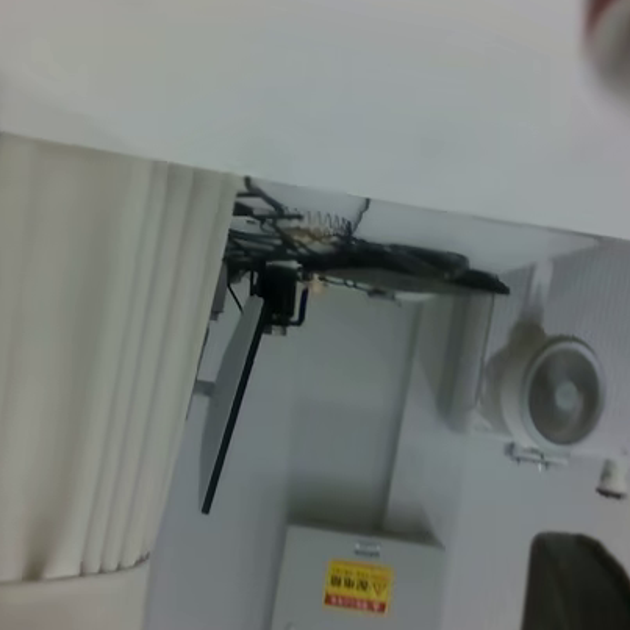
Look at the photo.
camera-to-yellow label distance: 2.46m
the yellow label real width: 0.17m
